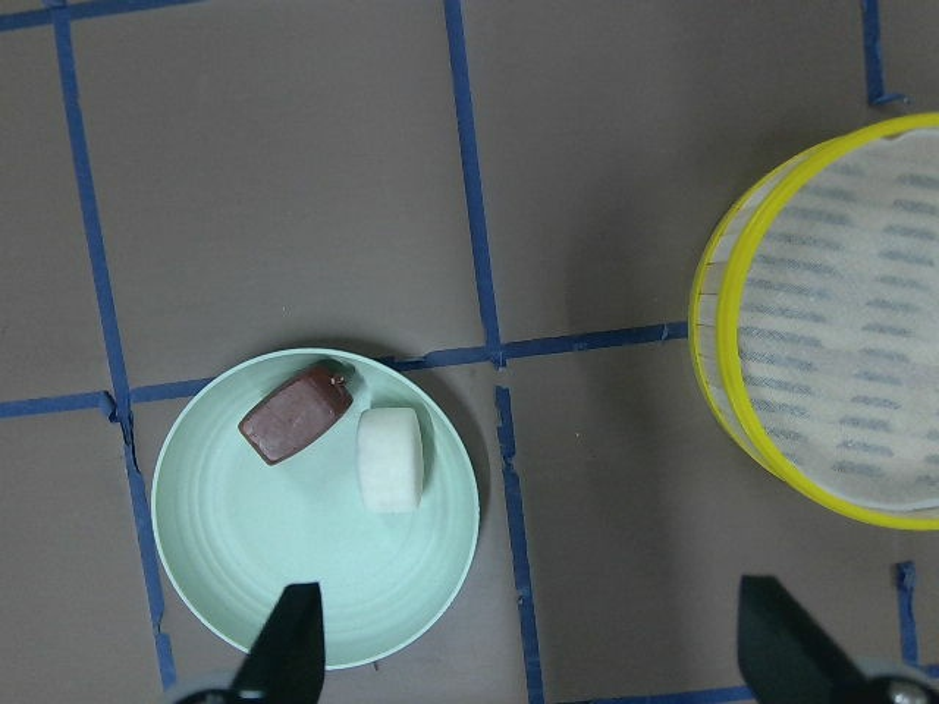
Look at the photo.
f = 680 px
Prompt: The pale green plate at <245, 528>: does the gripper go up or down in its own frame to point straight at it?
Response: down

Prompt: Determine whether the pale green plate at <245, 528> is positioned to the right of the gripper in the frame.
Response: no

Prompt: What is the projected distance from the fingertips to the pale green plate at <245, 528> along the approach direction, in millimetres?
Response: 271 mm

